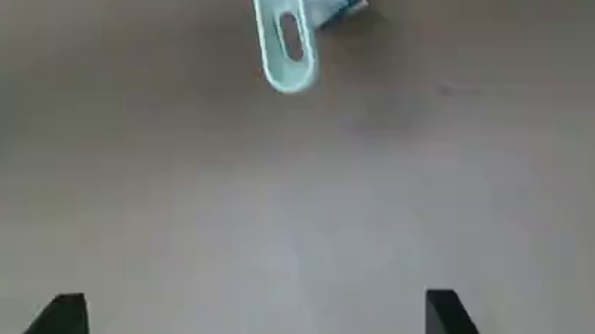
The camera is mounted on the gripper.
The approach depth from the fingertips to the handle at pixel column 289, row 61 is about 18.4 cm.
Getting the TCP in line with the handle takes 0.5 cm right and 5.3 cm up.
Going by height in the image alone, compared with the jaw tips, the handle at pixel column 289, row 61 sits higher.
